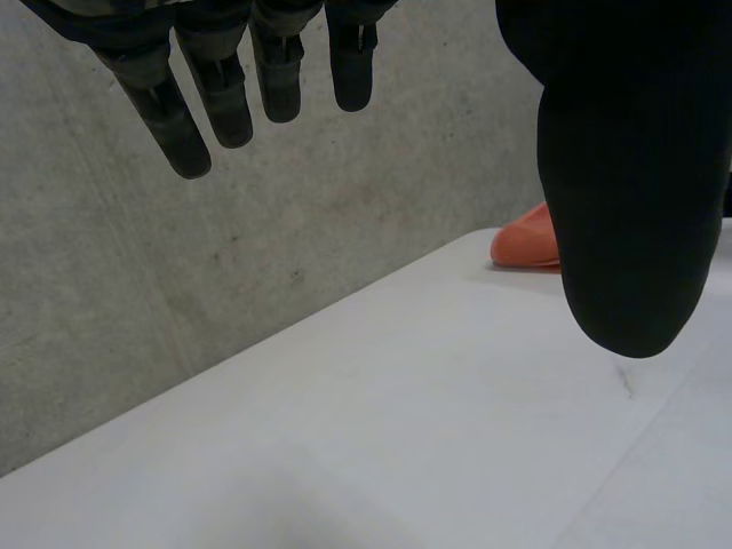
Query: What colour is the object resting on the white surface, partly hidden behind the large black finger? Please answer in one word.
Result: Orange
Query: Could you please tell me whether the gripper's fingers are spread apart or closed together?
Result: The gripper's fingers are spread apart.
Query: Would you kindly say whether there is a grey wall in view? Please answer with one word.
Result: Yes
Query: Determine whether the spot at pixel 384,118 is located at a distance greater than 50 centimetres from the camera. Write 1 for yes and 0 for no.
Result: 1
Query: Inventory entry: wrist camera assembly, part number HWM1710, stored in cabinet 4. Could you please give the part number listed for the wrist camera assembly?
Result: HWM1710
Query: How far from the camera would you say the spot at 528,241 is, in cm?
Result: About 63.1 centimetres from the camera.
